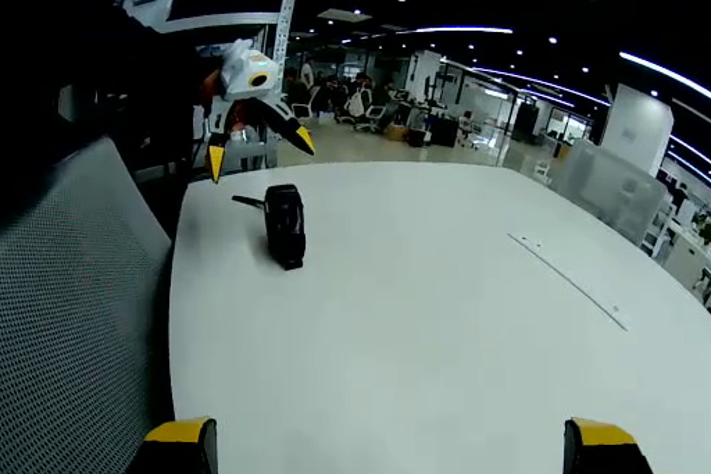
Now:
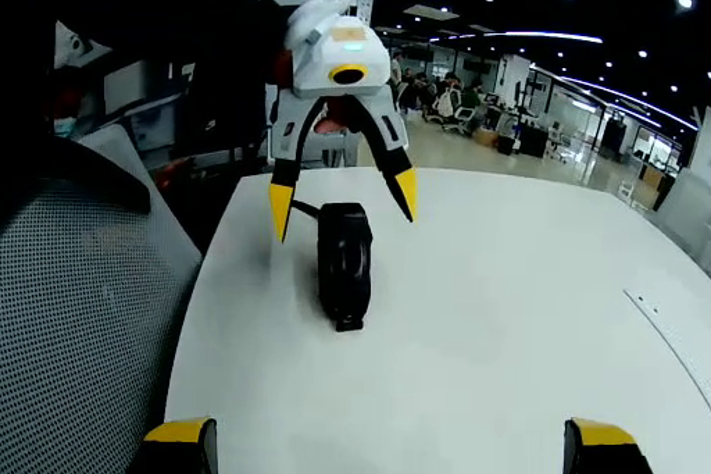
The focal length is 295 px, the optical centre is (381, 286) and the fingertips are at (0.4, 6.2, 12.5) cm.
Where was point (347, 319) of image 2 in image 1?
[292, 260]
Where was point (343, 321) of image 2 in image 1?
[289, 262]
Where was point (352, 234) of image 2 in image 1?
[289, 201]
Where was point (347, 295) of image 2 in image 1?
[291, 245]
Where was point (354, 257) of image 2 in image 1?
[293, 217]
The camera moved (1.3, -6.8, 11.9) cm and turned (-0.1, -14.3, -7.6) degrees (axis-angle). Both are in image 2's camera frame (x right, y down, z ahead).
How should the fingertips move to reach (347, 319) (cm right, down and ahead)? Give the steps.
In image 1: (292, 260)
Lens distortion: small
With the camera's turn undone = (292, 260) rotated by (0.1, 14.3, 7.6) degrees = (372, 254)
Shift in y = 254 - 319 = -65 px
Pixels from centre = 254 - 286 = -32 px
Depth = (focal length * move down - pixels from centre * move ahead) / shift = (295 * (-6.8) - (-32) * 11.9) / (-65) = (-2006 - (-380.8)) / (-65) = -1625.2 / (-65) = 25.0 cm
Right of the camera = (x - centre x) * depth / focal length = (347 - 381) * 25.0 / 295 = -2.9 cm
Down from the camera = (y - centre y) * depth / focal length = (319 - 286) * 25.0 / 295 = 2.8 cm
From the fingertips = (right, down, depth) - fingertips = (-2.9, 2.8, 25.0) - (0.4, 6.2, 12.5) = (-3.3, -3.4, 12.5) cm
Between the fingers? no
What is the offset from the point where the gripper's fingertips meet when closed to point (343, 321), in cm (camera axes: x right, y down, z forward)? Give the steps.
In image 1: (289, 262)
Lens distortion: small
With the camera's turn undone = (289, 262) rotated by (0.1, 14.3, 7.6) degrees = (369, 256)
Shift in y = 256 - 321 = -65 px
Pixels from centre = 256 - 286 = -30 px
Depth = (focal length * move down - pixels from centre * move ahead) / shift = (295 * (-6.8) - (-30) * 11.9) / (-65) = (-2006 - (-357)) / (-65) = -1649 / (-65) = 25.4 cm
Right of the camera = (x - centre x) * depth / focal length = (343 - 381) * 25.4 / 295 = -3.3 cm
Down from the camera = (y - centre y) * depth / focal length = (321 - 286) * 25.4 / 295 = 3.0 cm
From the fingertips = (right, down, depth) - fingertips = (-3.3, 3.0, 25.4) - (0.4, 6.2, 12.5) = (-3.7, -3.2, 12.9) cm
Between the fingers? no
